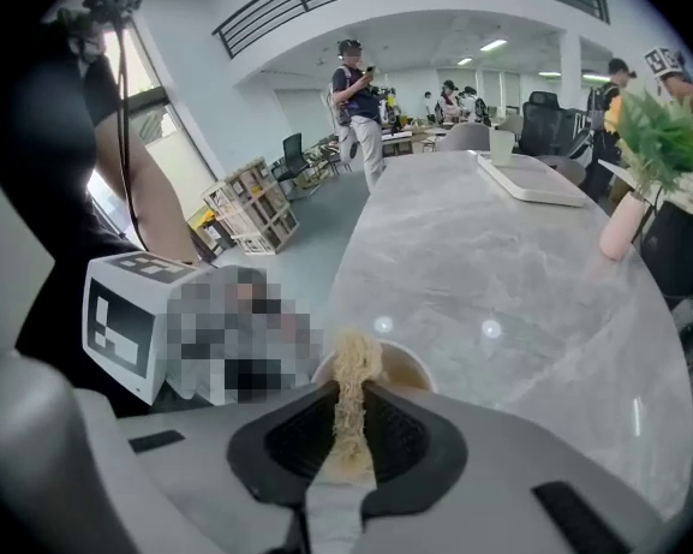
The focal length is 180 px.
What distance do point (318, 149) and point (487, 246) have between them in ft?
13.986

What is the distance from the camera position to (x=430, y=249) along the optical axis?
287 millimetres

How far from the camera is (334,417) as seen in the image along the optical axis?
91 millimetres

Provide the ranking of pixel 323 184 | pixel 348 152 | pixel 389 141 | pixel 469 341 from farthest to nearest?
pixel 323 184 → pixel 389 141 → pixel 348 152 → pixel 469 341

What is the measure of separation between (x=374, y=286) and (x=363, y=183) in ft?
8.741

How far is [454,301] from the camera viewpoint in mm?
215

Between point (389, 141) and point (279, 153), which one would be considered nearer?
point (389, 141)

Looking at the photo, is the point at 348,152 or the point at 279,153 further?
the point at 279,153

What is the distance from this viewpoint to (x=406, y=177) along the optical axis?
0.514 m

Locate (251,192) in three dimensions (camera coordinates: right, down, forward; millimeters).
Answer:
(-884, -791, 1527)

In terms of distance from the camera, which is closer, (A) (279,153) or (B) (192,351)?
(B) (192,351)

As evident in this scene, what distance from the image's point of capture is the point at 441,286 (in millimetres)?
235

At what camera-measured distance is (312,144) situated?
405.6cm

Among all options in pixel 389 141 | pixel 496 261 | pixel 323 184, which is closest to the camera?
pixel 496 261

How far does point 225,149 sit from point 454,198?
3.319 m

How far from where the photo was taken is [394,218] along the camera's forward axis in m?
0.378

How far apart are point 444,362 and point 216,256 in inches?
117.19

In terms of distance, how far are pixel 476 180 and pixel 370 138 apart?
4.661 feet

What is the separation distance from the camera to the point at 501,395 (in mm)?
126

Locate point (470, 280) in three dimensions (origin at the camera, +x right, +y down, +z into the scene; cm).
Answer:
(17.5, 0.3, 22.6)

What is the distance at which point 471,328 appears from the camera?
0.605ft

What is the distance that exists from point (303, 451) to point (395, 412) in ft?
0.152

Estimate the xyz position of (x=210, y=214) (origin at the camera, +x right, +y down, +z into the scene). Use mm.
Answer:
(-1762, -832, 2018)
